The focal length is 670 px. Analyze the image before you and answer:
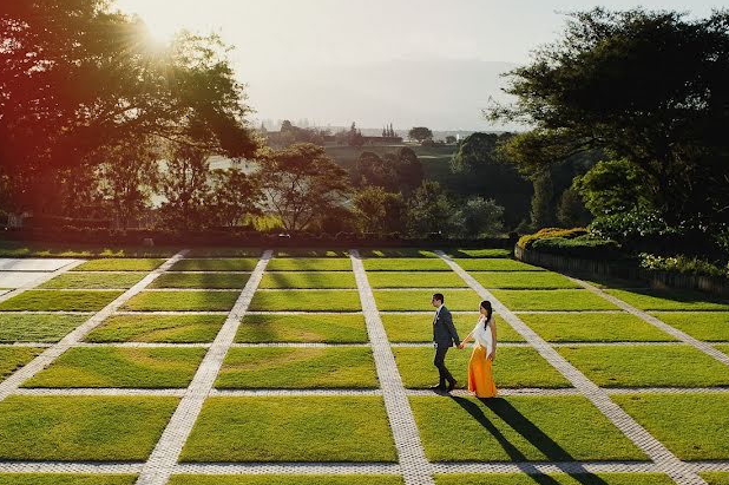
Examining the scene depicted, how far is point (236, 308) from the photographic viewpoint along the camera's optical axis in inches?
732

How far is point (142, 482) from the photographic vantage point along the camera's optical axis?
867 cm

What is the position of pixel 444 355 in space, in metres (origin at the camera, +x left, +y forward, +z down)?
(-1.43, 12.16, 2.04)

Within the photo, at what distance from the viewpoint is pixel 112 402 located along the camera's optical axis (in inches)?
447

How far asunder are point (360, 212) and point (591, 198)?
14.7 m

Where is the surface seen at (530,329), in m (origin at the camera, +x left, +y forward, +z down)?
(-4.10, 16.81, 2.16)

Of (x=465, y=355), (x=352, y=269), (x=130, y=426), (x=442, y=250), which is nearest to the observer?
(x=130, y=426)

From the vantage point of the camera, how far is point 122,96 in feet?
86.4

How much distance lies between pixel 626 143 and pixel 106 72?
72.2ft

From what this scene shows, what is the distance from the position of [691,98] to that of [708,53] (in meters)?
1.78

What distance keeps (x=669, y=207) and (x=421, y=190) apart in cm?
2627

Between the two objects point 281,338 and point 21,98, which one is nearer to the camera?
point 281,338

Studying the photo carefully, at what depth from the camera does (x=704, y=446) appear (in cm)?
999

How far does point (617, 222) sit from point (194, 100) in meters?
18.3

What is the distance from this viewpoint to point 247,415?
1090 cm

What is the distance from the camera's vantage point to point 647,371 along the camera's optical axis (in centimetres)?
1349

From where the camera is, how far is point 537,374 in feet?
43.4

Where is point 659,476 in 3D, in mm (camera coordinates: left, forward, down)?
(-3929, 9095, 3108)

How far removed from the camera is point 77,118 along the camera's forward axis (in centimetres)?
2545

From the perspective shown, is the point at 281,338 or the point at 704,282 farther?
the point at 704,282

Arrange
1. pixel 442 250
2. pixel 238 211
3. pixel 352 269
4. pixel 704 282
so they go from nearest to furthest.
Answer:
pixel 704 282
pixel 352 269
pixel 442 250
pixel 238 211

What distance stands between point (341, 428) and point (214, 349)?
513 centimetres

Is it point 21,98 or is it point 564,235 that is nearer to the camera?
point 21,98
